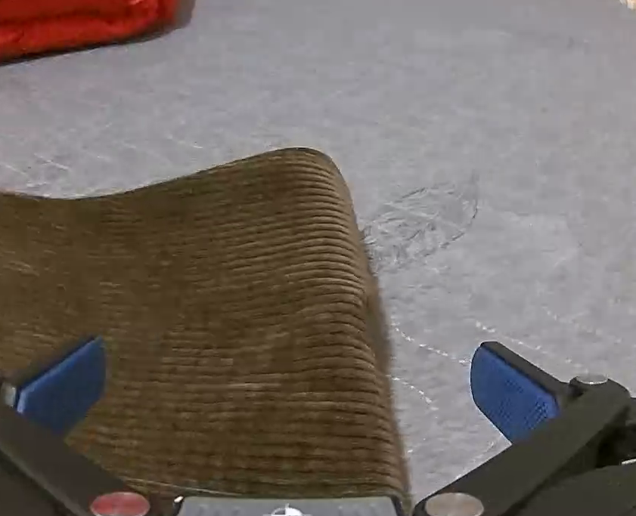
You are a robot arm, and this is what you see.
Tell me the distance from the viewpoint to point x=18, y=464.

62 mm, roughly.

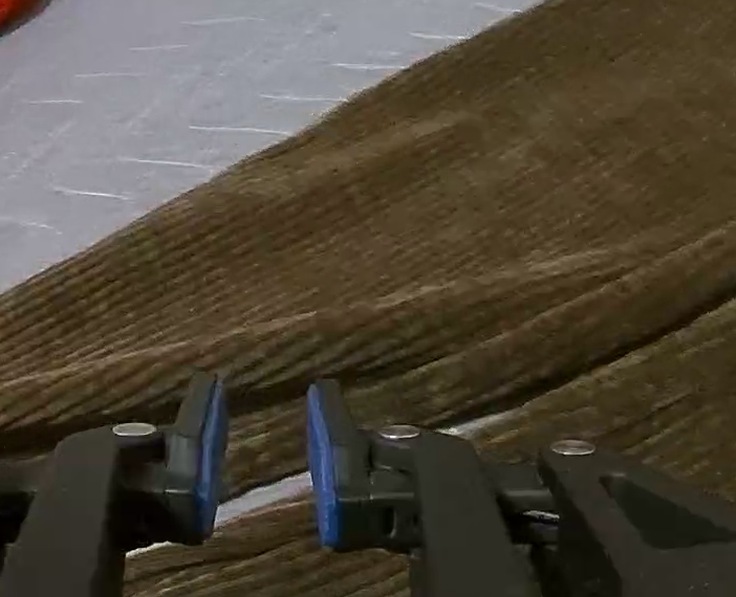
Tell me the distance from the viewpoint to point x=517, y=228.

345 mm, roughly.

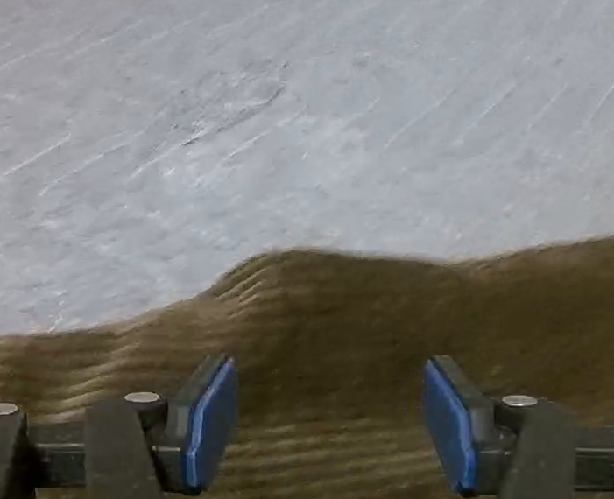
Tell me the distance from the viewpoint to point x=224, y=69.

473 mm, roughly.

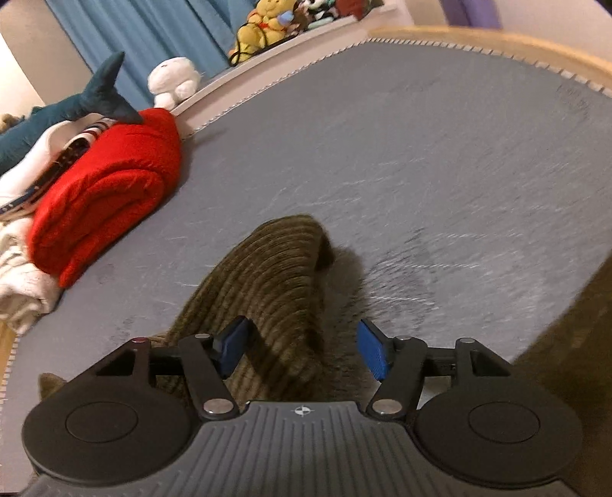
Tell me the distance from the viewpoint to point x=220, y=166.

625 mm, roughly.

